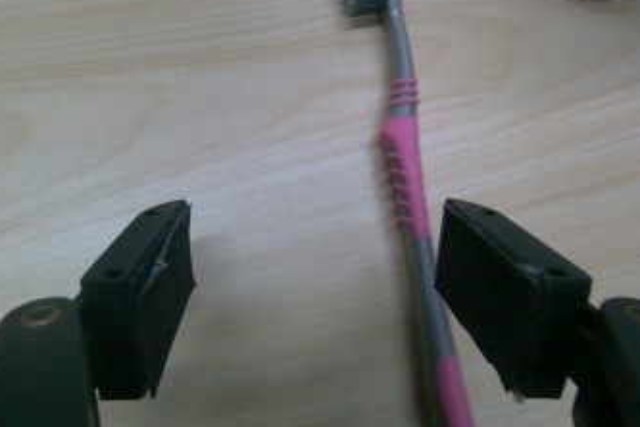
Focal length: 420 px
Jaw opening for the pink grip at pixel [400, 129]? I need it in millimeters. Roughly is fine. 10
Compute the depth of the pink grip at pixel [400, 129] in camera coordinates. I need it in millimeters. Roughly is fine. 124
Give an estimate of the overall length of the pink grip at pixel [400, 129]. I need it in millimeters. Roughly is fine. 32
